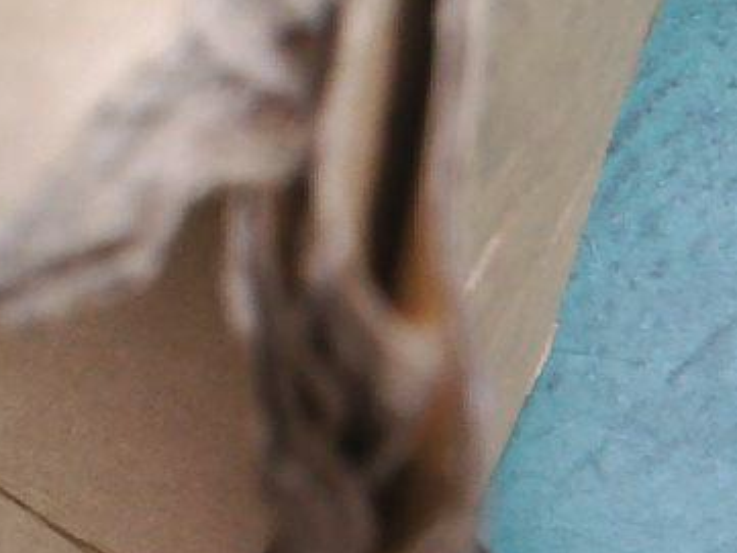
Estimate the camera's range to the spot at pixel (621,215). Answer in a sentence.

The camera depth at the spot at pixel (621,215) is 24.2 cm.

Kindly provide the distance between the spot at pixel (733,78) and the spot at pixel (133,400). Answer in a sentence.

The distance separating the spot at pixel (733,78) and the spot at pixel (133,400) is roughly 16.5 cm.

Say how far the spot at pixel (182,523) is from the spot at pixel (680,439). Answer in a sentence.

A string stretched from the spot at pixel (182,523) to the spot at pixel (680,439) would measure 11.4 cm.

Compute the depth of the spot at pixel (680,439) in camera coordinates. Answer in a sentence.

The z-distance from the camera to the spot at pixel (680,439) is 22.4 cm.

